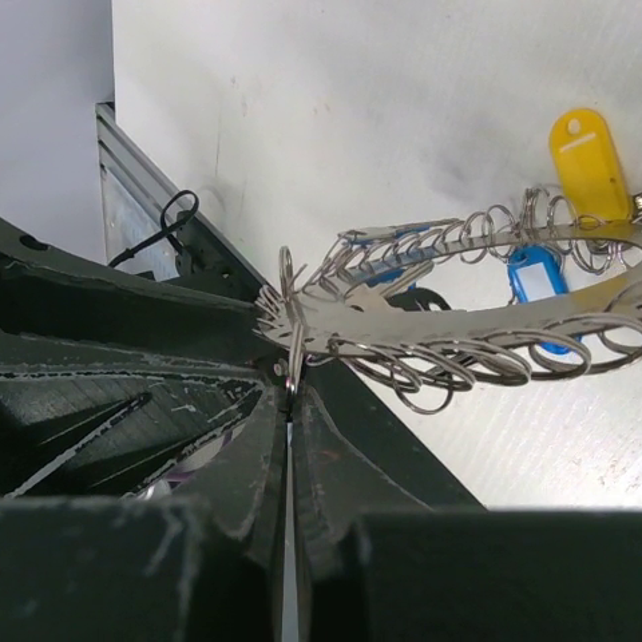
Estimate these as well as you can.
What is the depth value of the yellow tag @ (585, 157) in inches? 8.4
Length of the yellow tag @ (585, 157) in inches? 1.7
